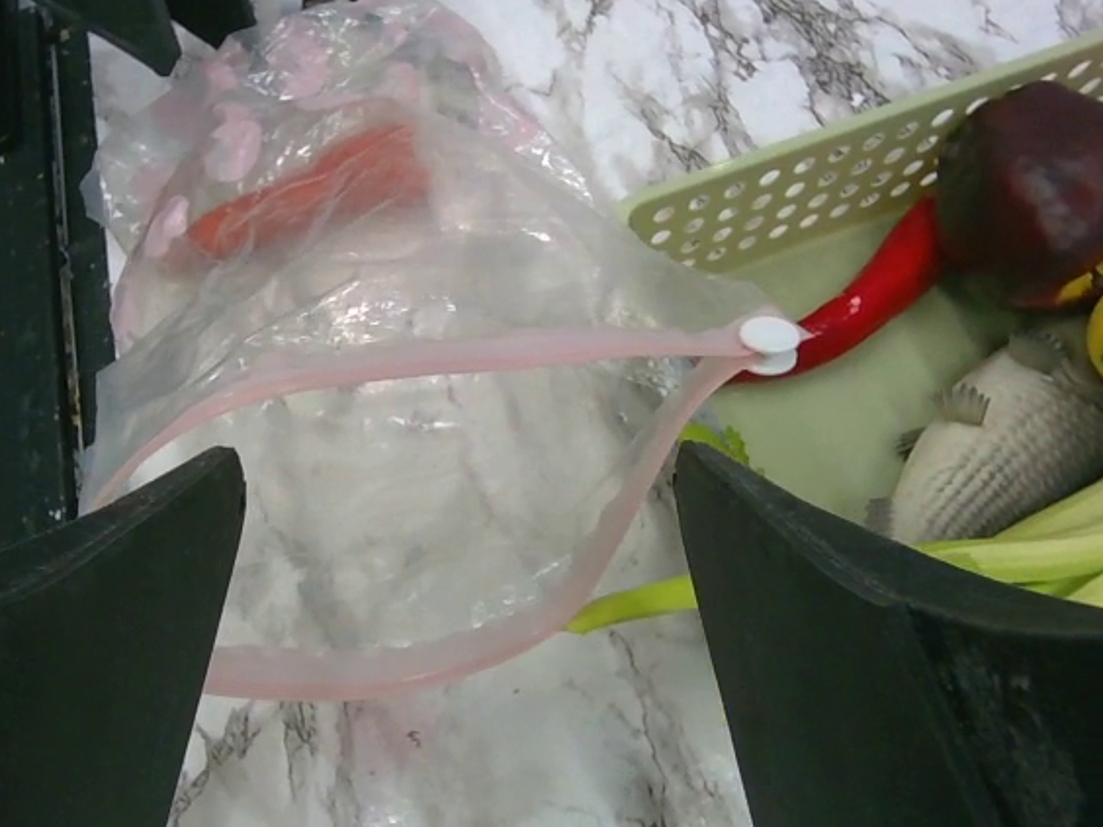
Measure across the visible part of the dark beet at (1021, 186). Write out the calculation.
Real size ≈ 8.1 cm
Edges: (1021, 87), (1021, 305)
Apparent size = 305 - 87 = 218 px
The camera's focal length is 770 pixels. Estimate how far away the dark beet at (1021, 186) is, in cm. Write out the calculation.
Distance = focal length × real size / apparent size = 770 × 8.1 / 218 = 28.6 cm
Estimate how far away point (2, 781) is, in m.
0.075
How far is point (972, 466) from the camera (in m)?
0.283
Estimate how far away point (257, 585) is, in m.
0.333
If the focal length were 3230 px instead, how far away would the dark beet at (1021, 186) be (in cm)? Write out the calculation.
Distance = focal length × real size / apparent size = 3230 × 8.1 / 218 = 120.0 cm
